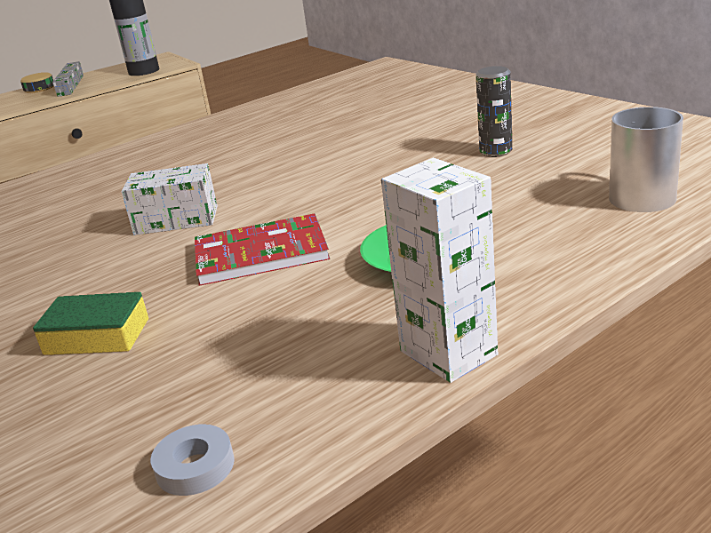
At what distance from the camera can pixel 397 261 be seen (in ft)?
2.52

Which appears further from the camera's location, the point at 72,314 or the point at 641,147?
the point at 641,147

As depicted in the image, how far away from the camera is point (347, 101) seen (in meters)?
1.62

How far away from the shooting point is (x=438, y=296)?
2.402 ft

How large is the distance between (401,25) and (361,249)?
4.07 m

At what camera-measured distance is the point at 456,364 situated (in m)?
0.77

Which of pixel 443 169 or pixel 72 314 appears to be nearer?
pixel 443 169

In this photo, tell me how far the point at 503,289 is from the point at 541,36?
3.24m

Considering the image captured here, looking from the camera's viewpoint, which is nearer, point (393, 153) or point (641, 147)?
point (641, 147)

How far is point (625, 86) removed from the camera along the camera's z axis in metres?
3.53

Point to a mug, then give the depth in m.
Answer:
[645,158], 1.002 m

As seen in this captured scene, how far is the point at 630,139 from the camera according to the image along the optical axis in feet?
3.28

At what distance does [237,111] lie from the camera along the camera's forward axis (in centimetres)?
165.3

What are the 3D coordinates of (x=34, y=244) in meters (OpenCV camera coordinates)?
(-0.480, -0.033, 1.183)

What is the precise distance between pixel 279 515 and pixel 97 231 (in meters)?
0.69

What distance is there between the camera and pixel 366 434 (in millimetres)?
723

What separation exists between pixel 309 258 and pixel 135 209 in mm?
297

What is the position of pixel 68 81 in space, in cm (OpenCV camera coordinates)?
(-76.4, -49.4, 211.1)
